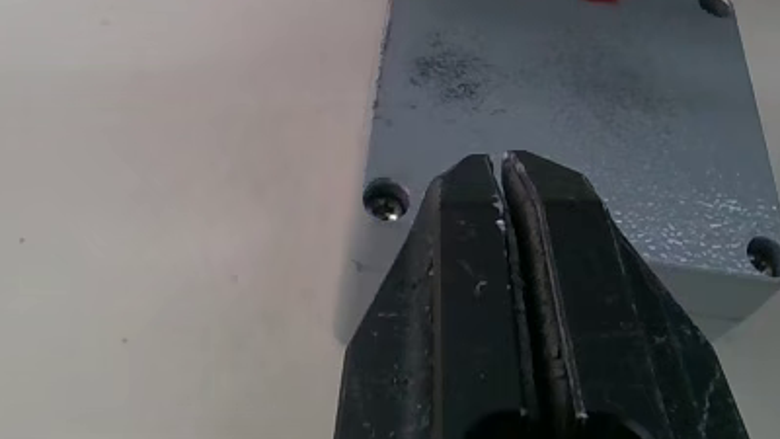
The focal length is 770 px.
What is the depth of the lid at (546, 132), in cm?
14.7
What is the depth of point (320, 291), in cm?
15.9
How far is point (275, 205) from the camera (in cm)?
16.9
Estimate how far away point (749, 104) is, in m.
0.152
